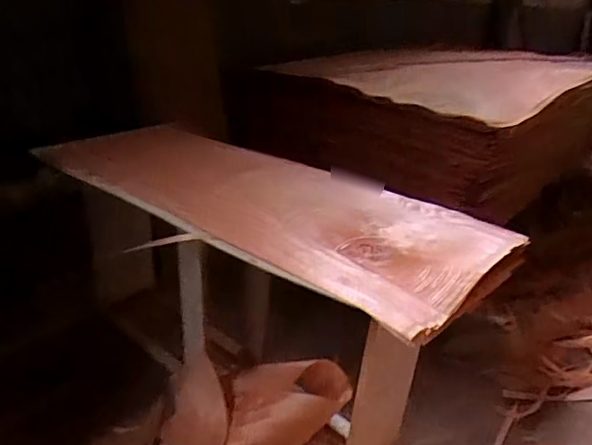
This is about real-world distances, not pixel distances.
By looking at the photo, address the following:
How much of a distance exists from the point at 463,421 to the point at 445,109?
48.36 inches

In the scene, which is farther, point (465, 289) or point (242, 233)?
point (242, 233)

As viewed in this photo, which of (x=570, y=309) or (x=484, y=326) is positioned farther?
(x=570, y=309)

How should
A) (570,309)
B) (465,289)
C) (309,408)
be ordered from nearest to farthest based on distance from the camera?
(465,289) → (309,408) → (570,309)

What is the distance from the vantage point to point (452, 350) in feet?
5.51

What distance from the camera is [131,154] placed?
139.8 centimetres

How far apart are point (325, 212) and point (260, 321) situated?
0.52 m

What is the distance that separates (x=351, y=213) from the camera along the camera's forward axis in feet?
3.48

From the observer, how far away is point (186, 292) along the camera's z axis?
1.41m

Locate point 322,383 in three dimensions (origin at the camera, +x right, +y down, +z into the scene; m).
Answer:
(0.074, 0.449, 1.405)

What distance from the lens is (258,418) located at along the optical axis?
4.154ft

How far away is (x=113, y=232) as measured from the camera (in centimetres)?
169.7

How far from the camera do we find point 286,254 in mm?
908

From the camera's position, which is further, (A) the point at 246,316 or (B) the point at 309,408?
(A) the point at 246,316

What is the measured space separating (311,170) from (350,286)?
553 mm

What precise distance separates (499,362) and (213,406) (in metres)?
0.98

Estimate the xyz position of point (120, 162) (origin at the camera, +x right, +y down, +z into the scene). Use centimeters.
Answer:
(-47.8, -16.2, 137.3)

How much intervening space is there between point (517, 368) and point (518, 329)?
0.725 ft

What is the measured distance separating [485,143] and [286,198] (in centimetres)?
90.0

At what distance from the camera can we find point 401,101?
186.1 cm

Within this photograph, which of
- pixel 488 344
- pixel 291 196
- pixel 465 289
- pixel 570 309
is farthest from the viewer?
pixel 570 309

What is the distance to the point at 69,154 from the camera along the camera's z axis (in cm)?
133.9

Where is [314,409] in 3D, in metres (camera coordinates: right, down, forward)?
(0.047, 0.478, 1.287)
